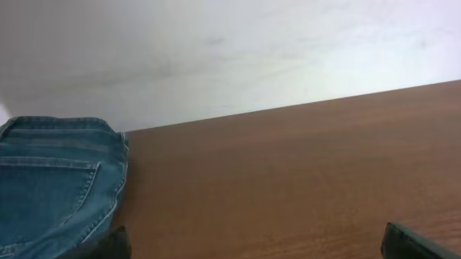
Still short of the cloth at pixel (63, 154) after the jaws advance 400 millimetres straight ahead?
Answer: no
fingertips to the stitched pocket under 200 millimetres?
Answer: no
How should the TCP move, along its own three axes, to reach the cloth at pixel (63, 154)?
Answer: 299 millimetres to the left, 114 millimetres down, 278 millimetres forward
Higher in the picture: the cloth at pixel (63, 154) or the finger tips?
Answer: the cloth at pixel (63, 154)
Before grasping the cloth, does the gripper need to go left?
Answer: yes
